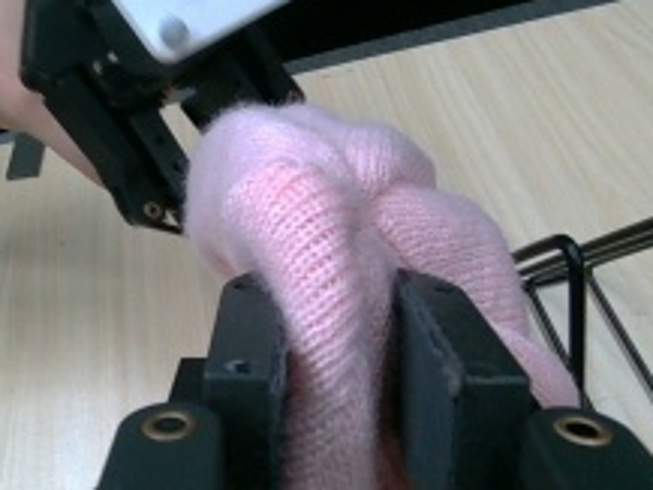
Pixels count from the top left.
<question>The surface at [597, 407] vs the cloth at [329, 214]: is the first one nearer the camera?
Options: Yes | No</question>
<answer>No</answer>
<question>Of the surface at [182, 73] and the surface at [179, 284], which one is farther from the camera?
Options: the surface at [182, 73] | the surface at [179, 284]</question>
<answer>the surface at [179, 284]</answer>
<question>Is the surface at [10, 37] further away from the camera than the surface at [164, 308]?
Options: No | Yes</question>
<answer>No</answer>
<question>Camera distance of the surface at [482, 452]?
Options: 0.05 m | 0.04 m | 0.08 m</question>
<answer>0.08 m</answer>
